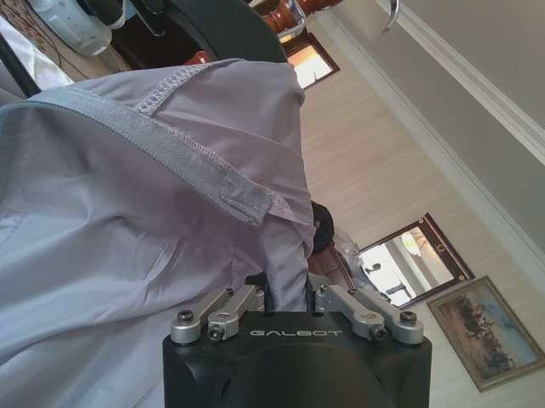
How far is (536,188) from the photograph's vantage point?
2.668 metres

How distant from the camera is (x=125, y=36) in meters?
2.984

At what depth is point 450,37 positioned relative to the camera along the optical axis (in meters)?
2.892

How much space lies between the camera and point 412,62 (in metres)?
3.495

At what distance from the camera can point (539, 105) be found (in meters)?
2.358

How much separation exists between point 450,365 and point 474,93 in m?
2.409

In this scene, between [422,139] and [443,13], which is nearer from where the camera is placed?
[443,13]

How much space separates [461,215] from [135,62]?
3.573 metres

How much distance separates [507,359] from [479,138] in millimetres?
1971

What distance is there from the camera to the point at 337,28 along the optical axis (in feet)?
16.115

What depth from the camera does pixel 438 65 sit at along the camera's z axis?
3.076m

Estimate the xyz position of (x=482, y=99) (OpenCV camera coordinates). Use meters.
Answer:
(1.798, -0.905, 2.771)

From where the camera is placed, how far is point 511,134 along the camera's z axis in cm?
261.9

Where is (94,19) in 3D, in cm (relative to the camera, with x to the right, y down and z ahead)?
(-107.9, -116.5, 204.3)

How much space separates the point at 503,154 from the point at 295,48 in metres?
3.405

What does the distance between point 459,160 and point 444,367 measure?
211.1 cm

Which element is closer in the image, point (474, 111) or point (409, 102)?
point (474, 111)

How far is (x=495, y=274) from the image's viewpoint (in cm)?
312.9

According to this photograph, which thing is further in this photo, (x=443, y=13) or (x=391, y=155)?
(x=391, y=155)

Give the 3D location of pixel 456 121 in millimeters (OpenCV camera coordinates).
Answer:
(1865, -846, 3271)

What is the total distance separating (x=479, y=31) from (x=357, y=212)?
6.536 feet
